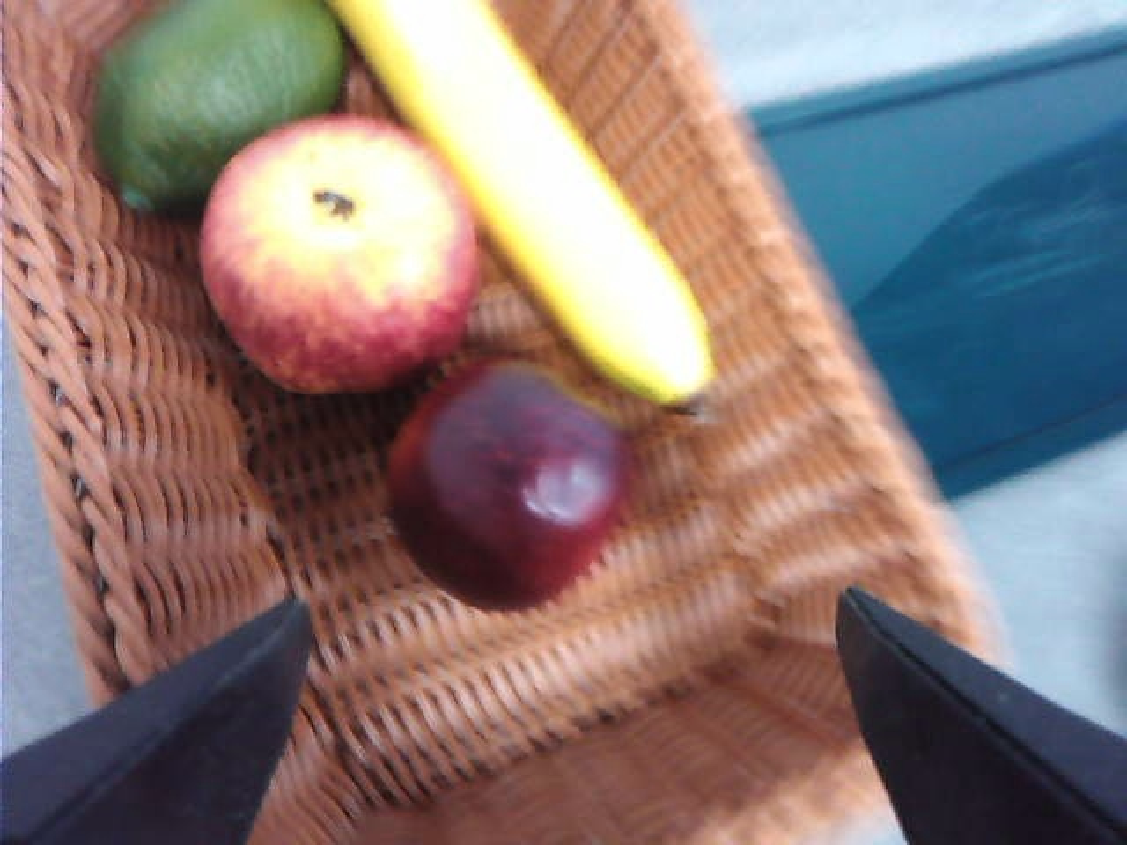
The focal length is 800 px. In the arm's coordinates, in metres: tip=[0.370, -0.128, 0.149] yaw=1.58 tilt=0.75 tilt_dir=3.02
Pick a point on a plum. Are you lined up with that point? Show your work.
Plum: at (508, 481)
Going straight down, the gripper lands at: (532, 675)
Error right in the picture ≈ -0.011 m
Error up in the picture ≈ 0.037 m
Picture right, in the arm's axes = (cos(yaw), sin(yaw)) = (cos(1.58), sin(1.58)) = (-0.009, 1.000)
Picture up, in the arm's axes = (-sin(yaw), cos(yaw)) = (-1.000, -0.009)
Move = error right · picture right + error up · picture up = -0.011 · (-0.009, 1.000) + 0.037 · (-1.000, -0.009) = (-0.037, -0.011) m
Target = tip + move = (0.370, -0.128) + (-0.037, -0.011) = (0.333, -0.139) m
Distance to move = √((-0.037)² + (-0.011)²) = 0.039 m
Lined up (within 0.02 m)? 0.039 ≥ 0.02, so no
